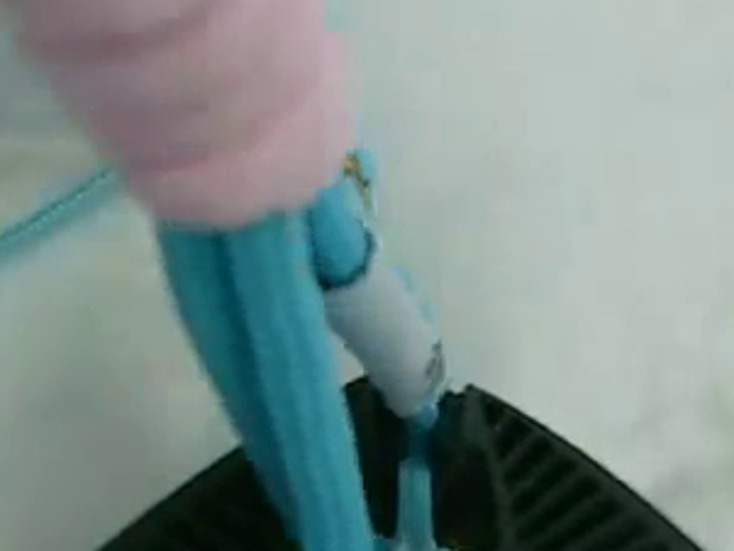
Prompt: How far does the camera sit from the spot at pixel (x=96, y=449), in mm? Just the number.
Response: 192

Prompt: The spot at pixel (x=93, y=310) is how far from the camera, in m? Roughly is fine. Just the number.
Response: 0.20

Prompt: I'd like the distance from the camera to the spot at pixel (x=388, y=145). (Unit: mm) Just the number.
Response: 195

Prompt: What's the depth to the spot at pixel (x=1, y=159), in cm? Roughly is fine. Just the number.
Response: 20

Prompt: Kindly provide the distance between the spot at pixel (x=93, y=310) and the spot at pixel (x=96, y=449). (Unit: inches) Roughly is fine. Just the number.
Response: 1

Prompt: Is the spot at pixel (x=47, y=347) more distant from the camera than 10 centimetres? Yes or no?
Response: yes

